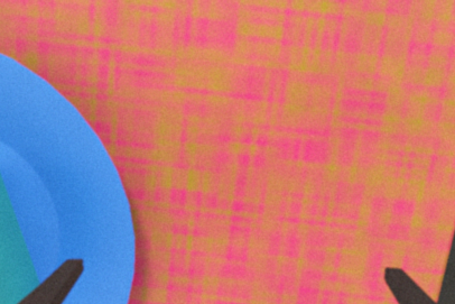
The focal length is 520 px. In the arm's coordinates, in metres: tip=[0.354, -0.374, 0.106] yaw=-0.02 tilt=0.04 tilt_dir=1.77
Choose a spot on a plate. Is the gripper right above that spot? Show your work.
Plate: pixel (44, 171)
Going straight down, the gripper lands at: (235, 212)
Offset right in the picture ≈ -0.073 m
Offset up in the picture ≈ 0.017 m
Picture right, in the arm's axes = (cos(yaw), sin(yaw)) = (cos(-0.02), sin(-0.02)) = (1.000, -0.020)
Picture up, in the arm's axes = (-sin(yaw), cos(yaw)) = (0.020, 1.000)
Move = offset right * picture right + offset up * picture up = -0.073 * (1.000, -0.020) + 0.017 * (0.020, 1.000) = (-0.073, 0.018) m
Goal = tip + move = (0.354, -0.374) + (-0.073, 0.018) = (0.281, -0.356) m
Length of the move = sqrt((-0.073)^2 + 0.018^2) = 0.075 m
Lined up (within 0.02 m)? 0.075 >= 0.02, so no
